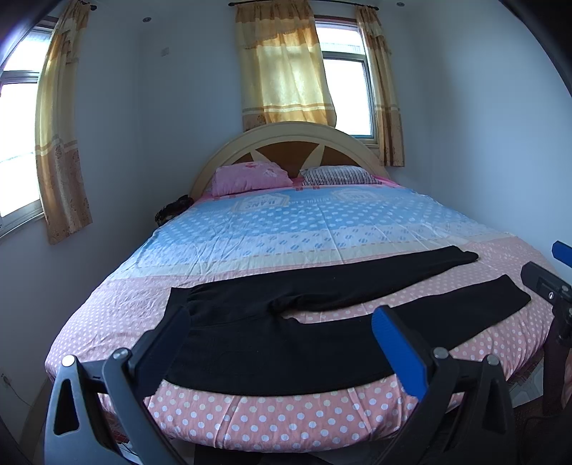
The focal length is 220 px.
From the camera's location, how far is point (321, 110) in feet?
5.68

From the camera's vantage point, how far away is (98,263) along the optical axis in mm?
1173

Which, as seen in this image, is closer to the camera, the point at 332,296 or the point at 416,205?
the point at 332,296

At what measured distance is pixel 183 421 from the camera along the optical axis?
20.8cm

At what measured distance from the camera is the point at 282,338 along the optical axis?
339 mm

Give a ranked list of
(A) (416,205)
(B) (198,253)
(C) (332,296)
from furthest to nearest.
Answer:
(A) (416,205), (B) (198,253), (C) (332,296)

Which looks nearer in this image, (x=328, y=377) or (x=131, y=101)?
(x=328, y=377)

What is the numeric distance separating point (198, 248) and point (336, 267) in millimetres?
476

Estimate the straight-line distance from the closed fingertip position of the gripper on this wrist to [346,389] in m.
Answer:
0.23

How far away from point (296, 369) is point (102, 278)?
1.59 meters

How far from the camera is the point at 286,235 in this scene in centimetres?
75.8

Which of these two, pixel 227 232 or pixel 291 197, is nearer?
pixel 227 232

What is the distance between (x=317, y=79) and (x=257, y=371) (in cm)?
219.3

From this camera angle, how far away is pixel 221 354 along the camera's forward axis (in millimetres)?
316

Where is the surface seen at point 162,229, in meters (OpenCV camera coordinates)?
(-0.607, -0.082, 1.032)

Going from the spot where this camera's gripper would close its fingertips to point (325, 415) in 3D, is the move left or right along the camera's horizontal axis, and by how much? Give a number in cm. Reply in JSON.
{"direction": "right", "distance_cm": 6.1}

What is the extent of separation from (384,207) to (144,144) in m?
2.25

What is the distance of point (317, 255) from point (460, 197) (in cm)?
194.2

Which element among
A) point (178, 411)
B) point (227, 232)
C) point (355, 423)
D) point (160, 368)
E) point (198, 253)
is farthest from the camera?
point (227, 232)

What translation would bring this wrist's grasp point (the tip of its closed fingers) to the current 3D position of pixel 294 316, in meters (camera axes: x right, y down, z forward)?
(0.029, 0.100, 0.267)

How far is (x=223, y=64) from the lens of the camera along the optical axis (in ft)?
4.99

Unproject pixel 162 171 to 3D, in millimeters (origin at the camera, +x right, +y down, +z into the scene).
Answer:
(-1183, -741, 1913)

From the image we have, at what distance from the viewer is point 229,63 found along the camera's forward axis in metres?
1.52

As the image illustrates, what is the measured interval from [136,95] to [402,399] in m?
2.73

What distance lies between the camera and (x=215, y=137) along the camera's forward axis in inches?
71.85

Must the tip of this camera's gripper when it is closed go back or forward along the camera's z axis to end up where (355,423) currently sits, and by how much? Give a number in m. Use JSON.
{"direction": "forward", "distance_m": 0.067}

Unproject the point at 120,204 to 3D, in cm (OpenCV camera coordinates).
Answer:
(-134.5, -34.7, 148.5)
